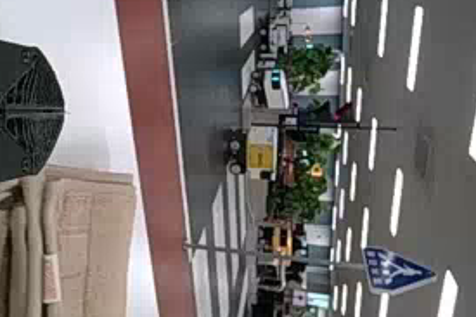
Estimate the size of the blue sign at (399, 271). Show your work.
True size ≈ 47.9 cm
Endpoints: (366, 271), (431, 271)
Apparent size = 431 - 366 = 65 px
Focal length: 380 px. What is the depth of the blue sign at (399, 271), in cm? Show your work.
Depth = focal length × true size / apparent size = 380 × 47.9 / 65 = 280.0 cm
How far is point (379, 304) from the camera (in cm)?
640.8
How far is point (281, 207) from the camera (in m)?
10.123
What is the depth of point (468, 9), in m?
3.926
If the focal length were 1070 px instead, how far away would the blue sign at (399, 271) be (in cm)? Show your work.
Depth = focal length × true size / apparent size = 1070 × 47.9 / 65 = 788.5 cm
